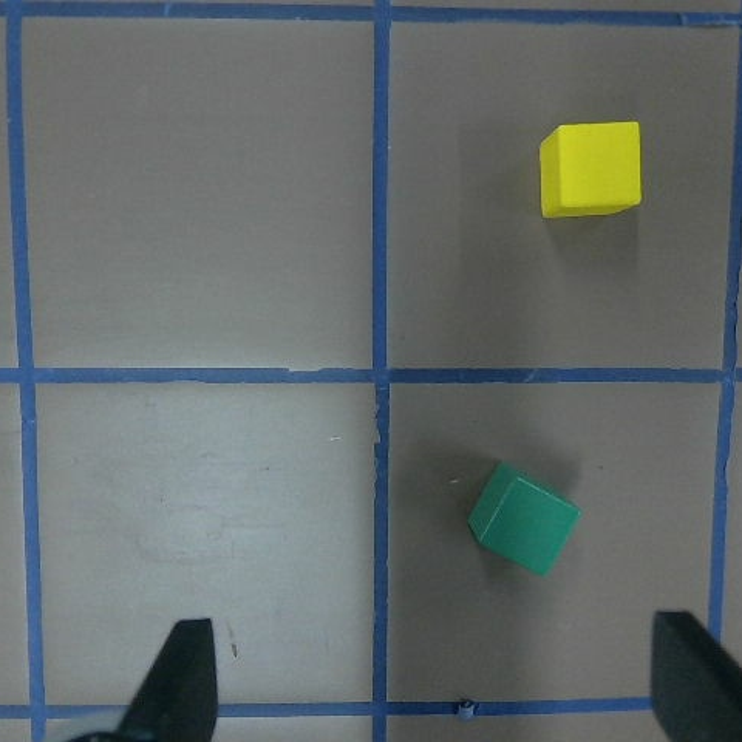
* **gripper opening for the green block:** 60 millimeters
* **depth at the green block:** 451 millimeters
